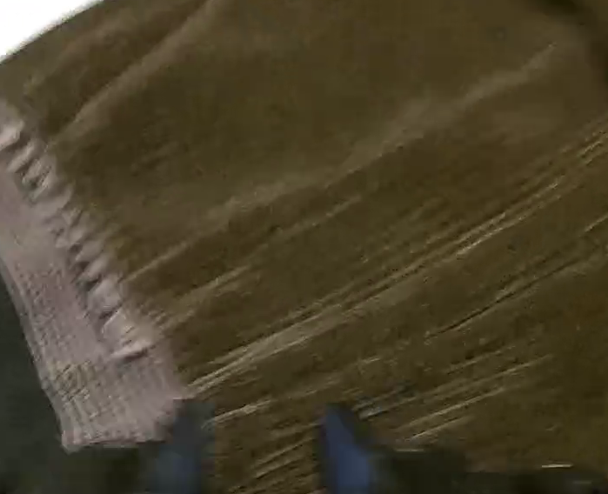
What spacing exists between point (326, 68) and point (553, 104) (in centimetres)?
9.7

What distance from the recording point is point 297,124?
9.61 inches

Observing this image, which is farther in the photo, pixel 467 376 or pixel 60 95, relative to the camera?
pixel 60 95

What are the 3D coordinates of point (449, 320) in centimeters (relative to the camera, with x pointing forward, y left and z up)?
(20.2, -4.6, -2.3)

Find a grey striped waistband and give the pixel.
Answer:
[49,271]

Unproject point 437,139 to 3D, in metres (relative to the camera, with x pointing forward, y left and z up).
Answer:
(0.240, -0.051, 0.041)

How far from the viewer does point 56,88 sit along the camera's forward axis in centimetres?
23.3

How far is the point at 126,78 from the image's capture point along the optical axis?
0.797ft

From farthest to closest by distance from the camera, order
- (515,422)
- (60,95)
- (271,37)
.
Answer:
(271,37) > (60,95) > (515,422)

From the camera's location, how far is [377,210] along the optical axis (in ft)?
0.729

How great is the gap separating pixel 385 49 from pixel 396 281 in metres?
0.115

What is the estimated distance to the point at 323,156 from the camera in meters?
0.237

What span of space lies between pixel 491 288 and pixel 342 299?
5.0 cm

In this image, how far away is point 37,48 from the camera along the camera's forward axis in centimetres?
24.3

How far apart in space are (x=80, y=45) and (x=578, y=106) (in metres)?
0.210

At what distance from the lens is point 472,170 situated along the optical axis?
23.3 centimetres

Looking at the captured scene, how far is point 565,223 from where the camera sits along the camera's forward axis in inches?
8.80

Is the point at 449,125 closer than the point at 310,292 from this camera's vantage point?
No
